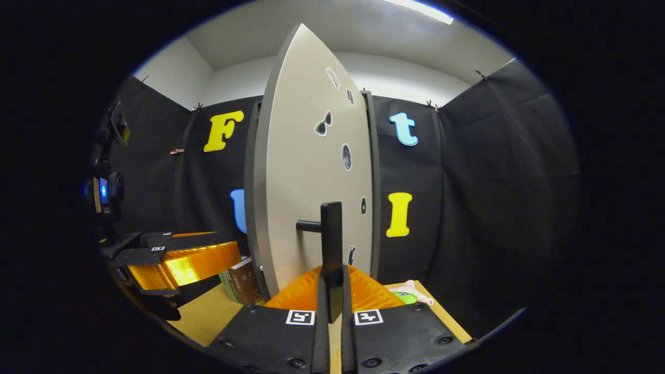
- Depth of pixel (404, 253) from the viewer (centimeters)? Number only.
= 52.1
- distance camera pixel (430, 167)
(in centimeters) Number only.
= 52.6
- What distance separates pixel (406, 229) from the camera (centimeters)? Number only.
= 50.8
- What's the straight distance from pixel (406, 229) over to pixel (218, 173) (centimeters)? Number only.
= 66.0
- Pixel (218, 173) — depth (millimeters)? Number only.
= 453
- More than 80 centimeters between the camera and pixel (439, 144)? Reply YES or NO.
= NO
